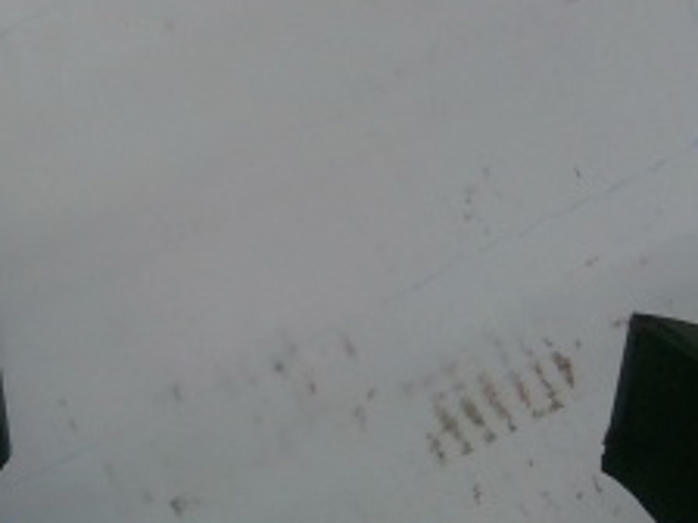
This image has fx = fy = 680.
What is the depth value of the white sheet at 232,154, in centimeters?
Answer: Depth: 29.6 cm.
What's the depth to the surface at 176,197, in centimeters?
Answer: 29.2 cm, roughly.
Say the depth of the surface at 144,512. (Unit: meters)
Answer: It's 0.285 m away.
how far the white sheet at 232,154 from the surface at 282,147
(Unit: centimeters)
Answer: Roughly 2.2 cm.
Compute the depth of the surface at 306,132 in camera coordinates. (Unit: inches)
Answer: 11.9 in.
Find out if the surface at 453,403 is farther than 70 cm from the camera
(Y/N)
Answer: N
